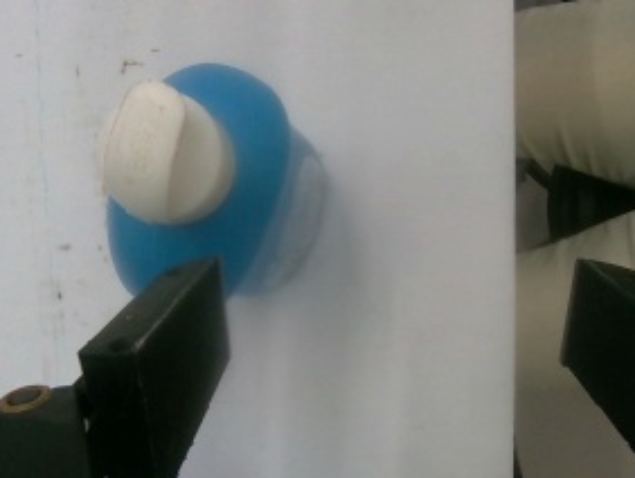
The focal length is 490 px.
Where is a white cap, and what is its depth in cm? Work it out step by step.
Location: (165, 152)
Endpoints: (108, 121), (222, 197)
Size in the image = √((222 − 108)² + (197 − 121)²) = 137 px
Real size ≈ 3.3 cm
Distance from the camera = focal length × real size ÷ size in the image = 490 × 3.3 ÷ 137 = 11.8 cm
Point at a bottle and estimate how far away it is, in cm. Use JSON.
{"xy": [212, 170], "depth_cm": 12.7}
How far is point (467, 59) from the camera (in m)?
0.302
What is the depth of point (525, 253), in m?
0.495
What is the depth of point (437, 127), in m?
0.304
